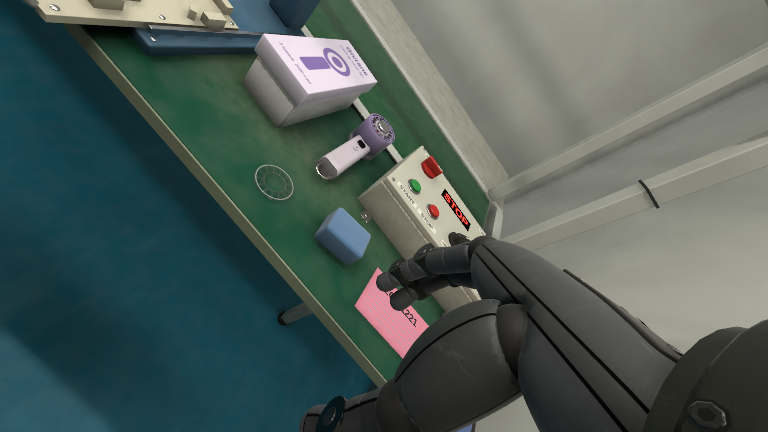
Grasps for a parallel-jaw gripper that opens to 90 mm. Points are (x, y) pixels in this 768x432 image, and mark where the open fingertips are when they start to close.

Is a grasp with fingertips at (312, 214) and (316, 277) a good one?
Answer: No

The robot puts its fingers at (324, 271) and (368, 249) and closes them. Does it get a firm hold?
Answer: No

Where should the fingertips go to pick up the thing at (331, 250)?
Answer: [[329, 211], [341, 269]]

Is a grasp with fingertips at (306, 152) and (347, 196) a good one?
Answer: No

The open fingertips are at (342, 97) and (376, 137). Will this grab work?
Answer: No

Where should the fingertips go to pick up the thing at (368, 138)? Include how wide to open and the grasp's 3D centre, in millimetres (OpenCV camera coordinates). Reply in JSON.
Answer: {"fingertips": [[335, 143], [358, 168]], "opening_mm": 55, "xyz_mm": [-60, -98, 479]}

